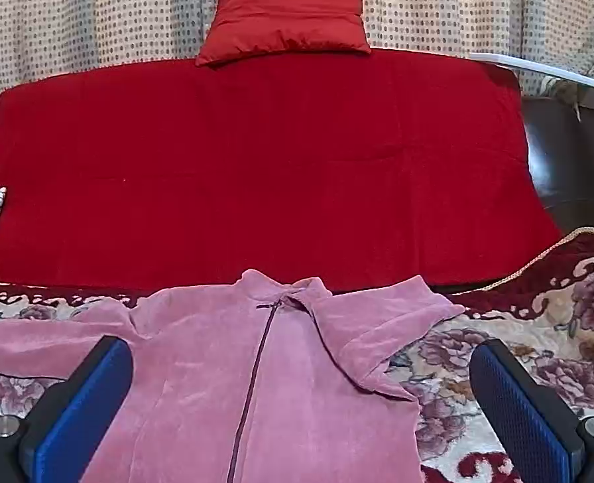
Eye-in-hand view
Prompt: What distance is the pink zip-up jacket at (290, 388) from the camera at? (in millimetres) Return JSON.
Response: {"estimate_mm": 488}

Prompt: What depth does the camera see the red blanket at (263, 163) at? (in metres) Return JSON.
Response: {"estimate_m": 0.840}

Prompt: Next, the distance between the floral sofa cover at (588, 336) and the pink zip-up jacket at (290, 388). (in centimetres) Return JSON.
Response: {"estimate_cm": 47.9}

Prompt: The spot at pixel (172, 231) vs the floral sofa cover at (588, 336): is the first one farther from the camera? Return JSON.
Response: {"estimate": true}

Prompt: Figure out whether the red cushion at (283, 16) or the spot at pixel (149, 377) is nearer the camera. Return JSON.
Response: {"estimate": "spot at pixel (149, 377)"}

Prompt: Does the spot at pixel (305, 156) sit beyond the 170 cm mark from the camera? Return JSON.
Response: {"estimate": false}

